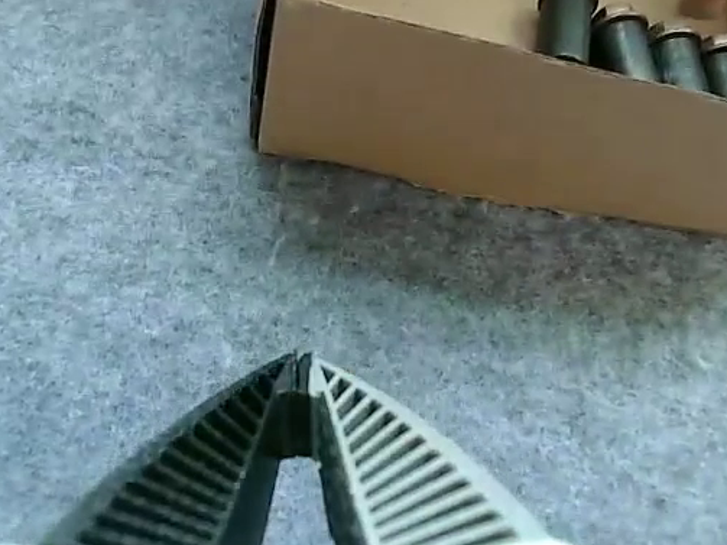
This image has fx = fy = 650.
The camera sees pixel <655, 70> at a depth of 22.7 centimeters.
The photo places the box at <493, 116> at a depth of 16.7 centimeters.
In this image, the depth of pixel <372, 378> is roughly 17.4 centimeters.
Judging by eye, pixel <622, 401> is 18.7 centimeters from the camera.
The real-world distance between the box at <493, 116> and pixel <622, 401> is approximately 8.8 centimeters.
